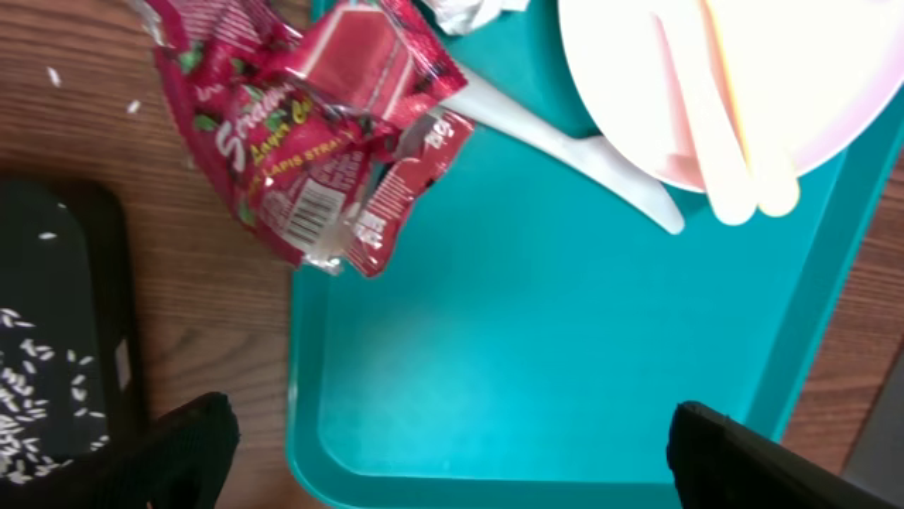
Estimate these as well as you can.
If you cut the picture in two and binned the half with the white utensil at (721, 156), which half, right or left, did you bin? -> right
If something struck the white utensil at (721, 156) on its left as seen in the photo, would the white utensil at (721, 156) move toward the middle or the edge of the frame? -> the edge
